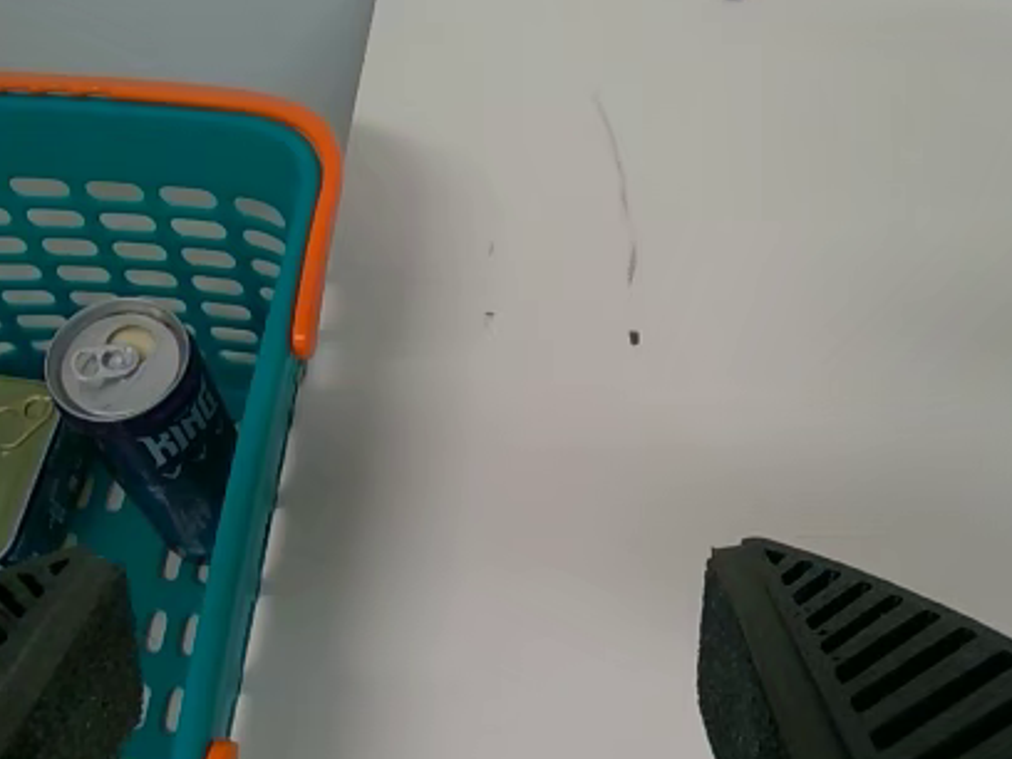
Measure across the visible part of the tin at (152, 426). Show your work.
Actual size ≈ 5.0 cm
Endpoints: (109, 462), (209, 380)
Size in the image = √((209 − 109)² + (462 − 380)²) = 129 px
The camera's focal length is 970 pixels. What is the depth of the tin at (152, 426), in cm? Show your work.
Depth = focal length × actual size / size in the image = 970 × 5.0 / 129 = 37.6 cm
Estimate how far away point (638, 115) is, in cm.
43.1
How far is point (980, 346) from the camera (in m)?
0.382
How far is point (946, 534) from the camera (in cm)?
34.9
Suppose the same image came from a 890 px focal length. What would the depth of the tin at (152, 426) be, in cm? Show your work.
Depth = focal length × actual size / size in the image = 890 × 5.0 / 129 = 34.5 cm
